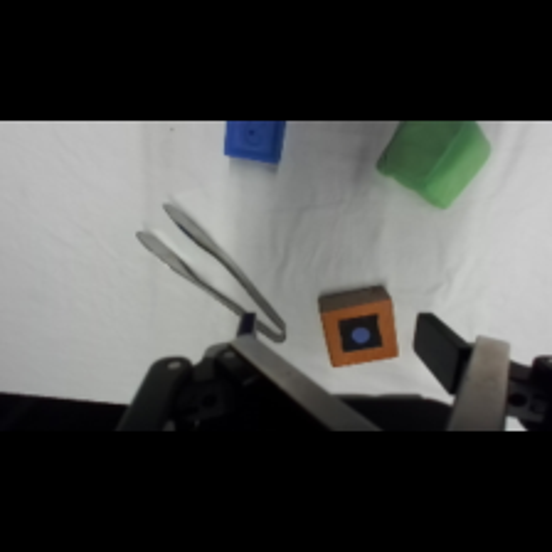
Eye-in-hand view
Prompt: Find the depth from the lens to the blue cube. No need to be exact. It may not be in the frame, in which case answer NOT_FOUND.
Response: From the viewpoint of this photo, the blue cube is 12 inches away.

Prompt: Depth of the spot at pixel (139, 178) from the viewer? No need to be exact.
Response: The spot at pixel (139, 178) has a depth from the camera of 14 inches.

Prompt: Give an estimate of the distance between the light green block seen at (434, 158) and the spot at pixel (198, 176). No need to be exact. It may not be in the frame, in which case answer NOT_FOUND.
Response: The distance of the light green block seen at (434, 158) from the spot at pixel (198, 176) is about 10 inches.

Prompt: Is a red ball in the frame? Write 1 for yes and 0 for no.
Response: 0

